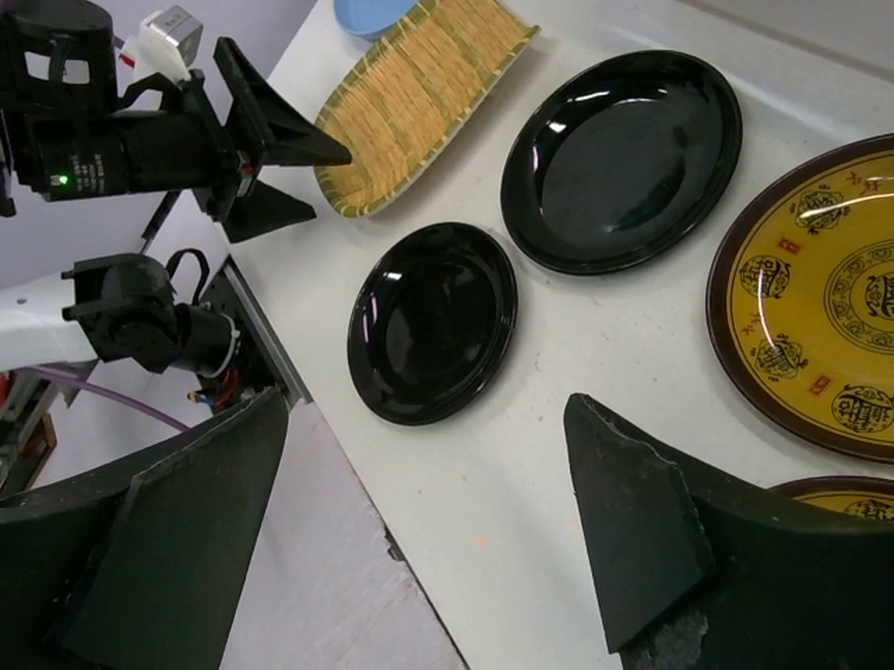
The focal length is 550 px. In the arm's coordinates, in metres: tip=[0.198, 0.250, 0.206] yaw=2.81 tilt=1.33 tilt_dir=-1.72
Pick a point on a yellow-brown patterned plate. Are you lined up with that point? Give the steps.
Yellow-brown patterned plate: at (802, 275)
Where the gripper would land, going straight down: (642, 480)
Error right in the picture ~ 0.093 m
Error up in the picture ~ 0.092 m
Picture right, in the arm's axes = (cos(yaw), sin(yaw)) = (cos(2.81), sin(2.81)) = (-0.946, 0.326)
Picture up, in the arm's axes = (-sin(yaw), cos(yaw)) = (-0.326, -0.946)
Move = error right * picture right + error up * picture up = 0.093 * (-0.946, 0.326) + 0.092 * (-0.326, -0.946) = (-0.118, -0.057) m
Target = tip + move = (0.198, 0.250) + (-0.118, -0.057) = (0.080, 0.193) m
Length of the move = sqrt((-0.118)**2 + (-0.057)**2) = 0.131 m
Lined up (within 0.02 m)? 0.131 >= 0.02, so no
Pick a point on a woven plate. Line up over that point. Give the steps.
Woven plate: at (426, 76)
Where the gripper would land, going straight down: (642, 480)
Error right in the picture ~ -0.133 m
Error up in the picture ~ 0.347 m
Picture right, in the arm's axes = (cos(yaw), sin(yaw)) = (cos(2.81), sin(2.81)) = (-0.946, 0.326)
Picture up, in the arm's axes = (-sin(yaw), cos(yaw)) = (-0.326, -0.946)
Move = error right * picture right + error up * picture up = -0.133 * (-0.946, 0.326) + 0.347 * (-0.326, -0.946) = (0.013, -0.372) m
Target = tip + move = (0.198, 0.250) + (0.013, -0.372) = (0.211, -0.122) m
Length of the move = sqrt(0.013**2 + (-0.372)**2) = 0.372 m
Already lined up (within 0.02 m)? 0.372 >= 0.02, so no
